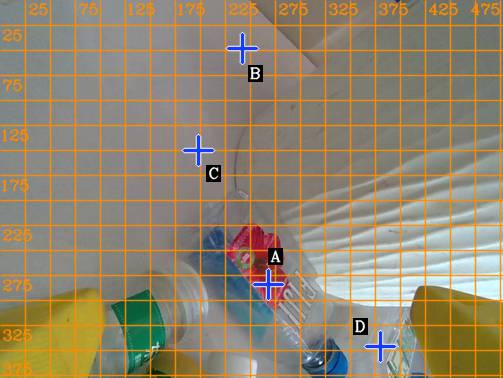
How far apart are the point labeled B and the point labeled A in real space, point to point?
27.5 centimetres.
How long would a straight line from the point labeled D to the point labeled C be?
22.4 centimetres.
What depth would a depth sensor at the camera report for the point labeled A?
19.3 centimetres.
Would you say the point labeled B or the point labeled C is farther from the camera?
The point labeled B.
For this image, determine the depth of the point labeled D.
25.6 centimetres.
